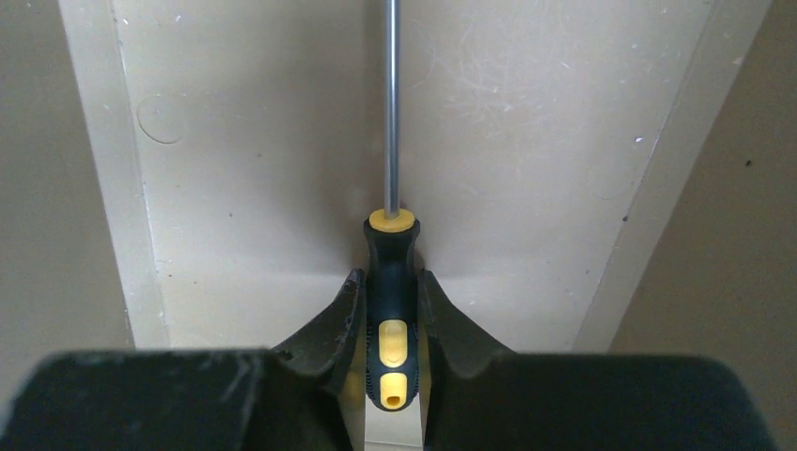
Query: Estimate the left/right move needed to align the gripper with the screwdriver. Answer in centimetres.
Result: left by 0.1
Query: Along the viewing direction, how far away is the screwdriver, in centimetres? Number only.
Result: 12.5
